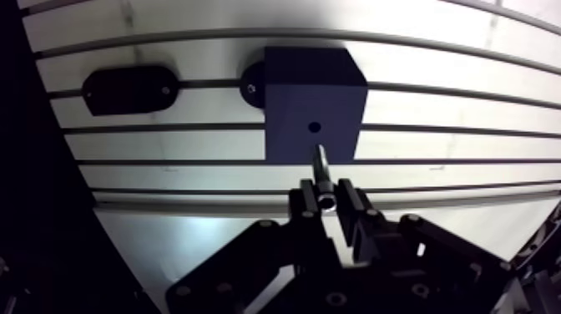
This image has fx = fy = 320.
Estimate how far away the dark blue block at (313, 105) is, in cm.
23.5
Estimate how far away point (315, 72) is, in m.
0.231
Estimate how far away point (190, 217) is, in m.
0.407
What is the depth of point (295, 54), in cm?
25.5
